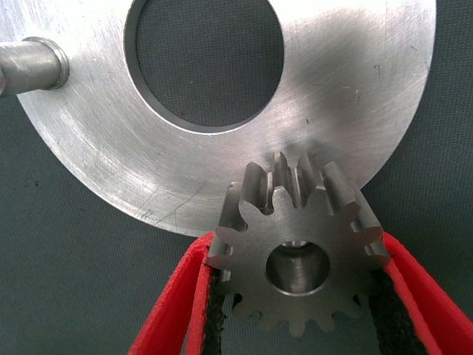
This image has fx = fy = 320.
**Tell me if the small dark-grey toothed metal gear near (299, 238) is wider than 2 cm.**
Yes

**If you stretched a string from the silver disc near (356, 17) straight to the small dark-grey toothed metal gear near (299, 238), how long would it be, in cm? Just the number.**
6.5

